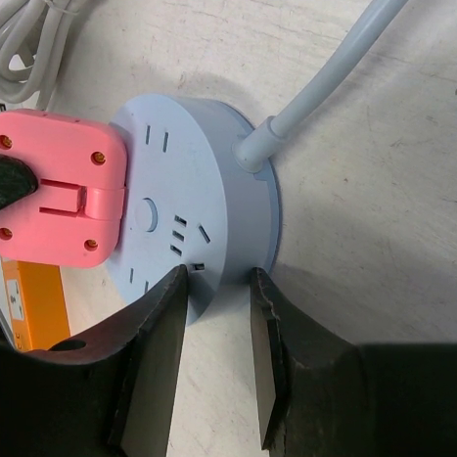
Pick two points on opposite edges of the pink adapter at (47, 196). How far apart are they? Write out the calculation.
True size ≈ 6.5 cm
Edge pixels: (40, 263), (56, 115)
Apparent size = √((56 - 40)² + (263 - 115)²) = 149 px
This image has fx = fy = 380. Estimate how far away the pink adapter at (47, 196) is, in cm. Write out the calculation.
Distance from the camera = focal length · true size / apparent size = 380 · 6.5 / 149 = 16.6 cm
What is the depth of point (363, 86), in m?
0.12
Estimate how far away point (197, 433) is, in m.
0.21
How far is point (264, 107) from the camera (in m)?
0.15
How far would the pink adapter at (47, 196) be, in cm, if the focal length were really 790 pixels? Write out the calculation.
Distance from the camera = focal length · true size / apparent size = 790 · 6.5 / 149 = 34.5 cm
